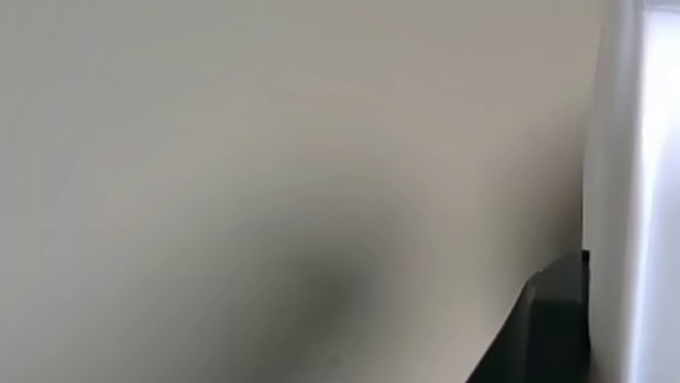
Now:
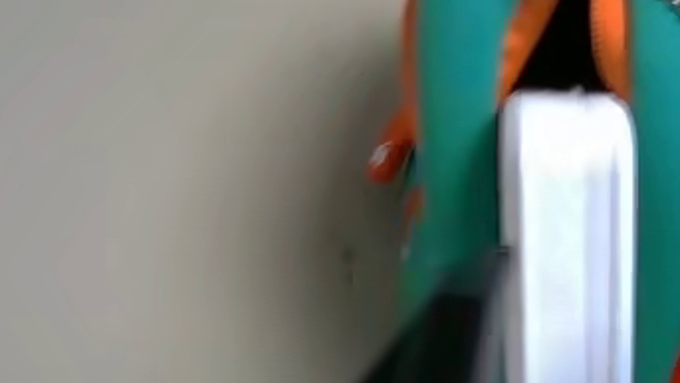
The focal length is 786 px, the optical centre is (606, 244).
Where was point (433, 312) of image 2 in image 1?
on the gripper
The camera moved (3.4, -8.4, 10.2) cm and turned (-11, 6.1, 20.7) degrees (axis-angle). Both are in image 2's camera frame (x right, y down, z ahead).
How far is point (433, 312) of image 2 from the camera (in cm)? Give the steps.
Same point in image 1: it moves with the camera, so can't triangulate
Estimated depth: about 10.6 cm
